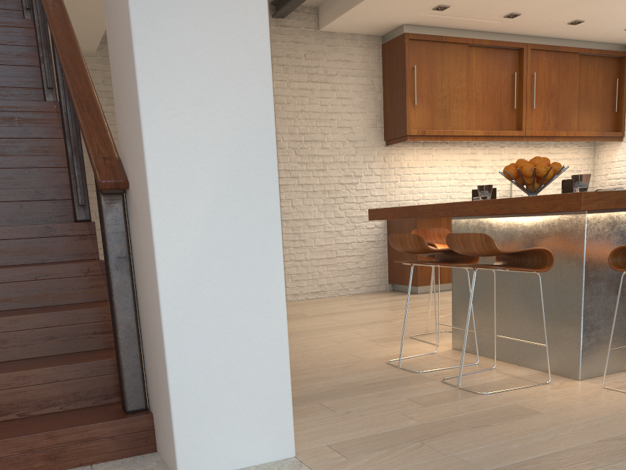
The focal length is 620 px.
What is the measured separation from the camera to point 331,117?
7128 millimetres

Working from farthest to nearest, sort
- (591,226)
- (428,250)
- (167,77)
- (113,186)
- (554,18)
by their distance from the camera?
(554,18) > (428,250) > (591,226) > (113,186) > (167,77)

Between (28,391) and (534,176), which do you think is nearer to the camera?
(28,391)

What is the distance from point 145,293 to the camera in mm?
2223

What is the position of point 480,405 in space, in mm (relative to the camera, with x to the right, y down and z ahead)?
(763, 767, 2754)

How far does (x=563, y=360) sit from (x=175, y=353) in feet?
6.91

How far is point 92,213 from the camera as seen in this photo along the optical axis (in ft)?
9.53

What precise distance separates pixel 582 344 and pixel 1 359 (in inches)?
107

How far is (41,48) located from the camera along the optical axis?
4.14 m

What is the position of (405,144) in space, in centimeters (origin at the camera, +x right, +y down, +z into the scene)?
(107, -102, 755)

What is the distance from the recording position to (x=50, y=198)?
133 inches

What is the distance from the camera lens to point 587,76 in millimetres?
8232

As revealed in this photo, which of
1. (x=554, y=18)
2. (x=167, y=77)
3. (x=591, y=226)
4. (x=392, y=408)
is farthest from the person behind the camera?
(x=554, y=18)

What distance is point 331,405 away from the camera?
2.87m

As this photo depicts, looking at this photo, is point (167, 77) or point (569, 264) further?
point (569, 264)

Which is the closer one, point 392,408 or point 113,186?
point 113,186

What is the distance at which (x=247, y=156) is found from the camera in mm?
2158

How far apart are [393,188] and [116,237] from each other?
213 inches

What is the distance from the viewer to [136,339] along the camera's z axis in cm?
238

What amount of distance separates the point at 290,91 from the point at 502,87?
2.54 metres

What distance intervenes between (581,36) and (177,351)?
7410 mm

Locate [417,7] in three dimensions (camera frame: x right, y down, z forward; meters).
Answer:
(1.00, -2.14, 6.52)

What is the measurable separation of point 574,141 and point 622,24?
4.27 ft
